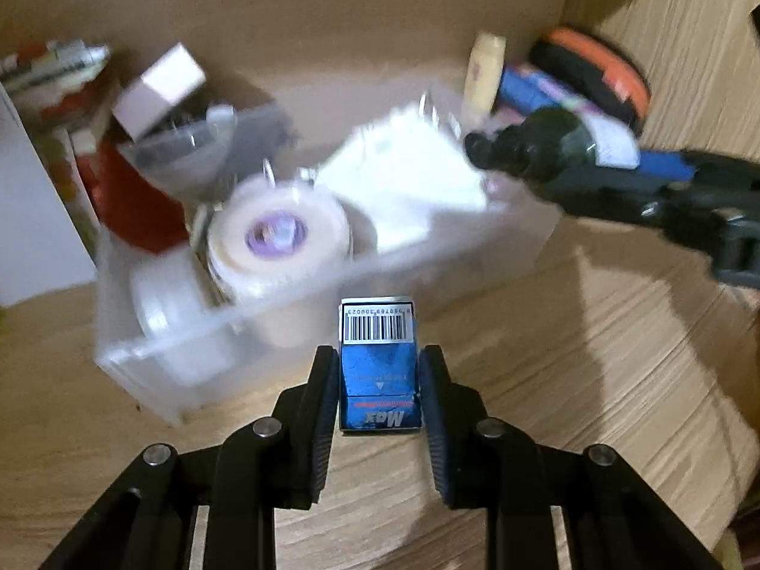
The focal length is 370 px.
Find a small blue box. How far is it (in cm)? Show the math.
Pixel: (378, 366)
Endpoints: (377, 297), (380, 433)
Apparent span = √((380 - 377)² + (433 - 297)²) = 136 px
Real span ≈ 4.5 cm
Distance = focal length · real span / apparent span = 370 · 4.5 / 136 = 12.2 cm
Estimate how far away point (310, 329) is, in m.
0.18
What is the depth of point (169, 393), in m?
0.15
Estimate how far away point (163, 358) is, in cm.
13.2
